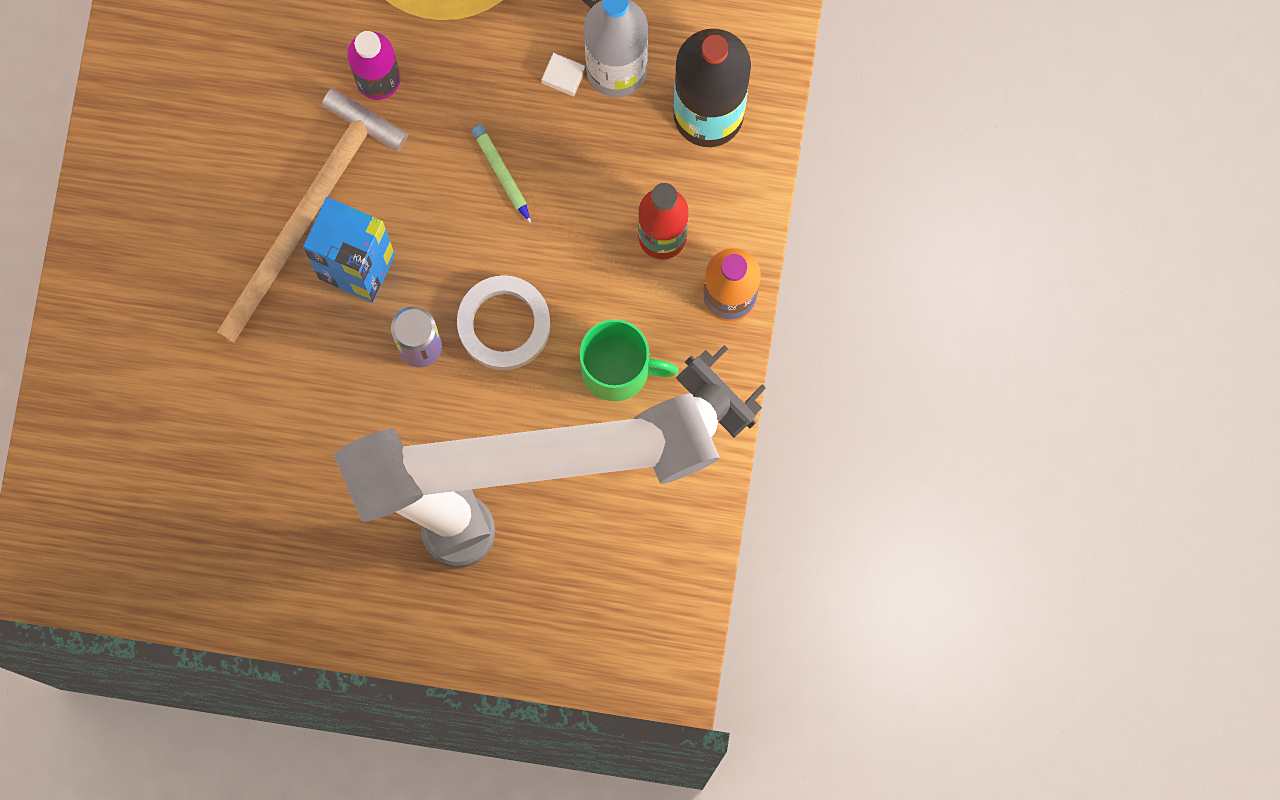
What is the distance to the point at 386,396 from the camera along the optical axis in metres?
3.966

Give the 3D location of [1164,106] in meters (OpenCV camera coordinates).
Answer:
(0.765, -0.428, 4.729)

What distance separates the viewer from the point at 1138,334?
4.677 m

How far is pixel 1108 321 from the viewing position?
15.353ft

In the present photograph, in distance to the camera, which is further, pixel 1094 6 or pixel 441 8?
pixel 1094 6

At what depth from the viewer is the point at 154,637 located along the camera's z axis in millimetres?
3920

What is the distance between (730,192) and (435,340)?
42.3 centimetres

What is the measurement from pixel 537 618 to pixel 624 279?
0.431 m

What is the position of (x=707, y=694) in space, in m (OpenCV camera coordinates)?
(0.081, 0.355, 3.912)

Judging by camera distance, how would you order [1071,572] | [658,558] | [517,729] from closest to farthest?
[517,729] < [658,558] < [1071,572]

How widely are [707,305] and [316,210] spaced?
0.494 meters

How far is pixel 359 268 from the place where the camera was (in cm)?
378.4

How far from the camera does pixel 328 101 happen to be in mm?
3997

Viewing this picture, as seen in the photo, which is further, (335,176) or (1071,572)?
(1071,572)

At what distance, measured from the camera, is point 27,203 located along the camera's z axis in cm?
470.2

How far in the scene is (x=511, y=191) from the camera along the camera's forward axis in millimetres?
3991

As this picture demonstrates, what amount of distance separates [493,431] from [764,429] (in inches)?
30.75
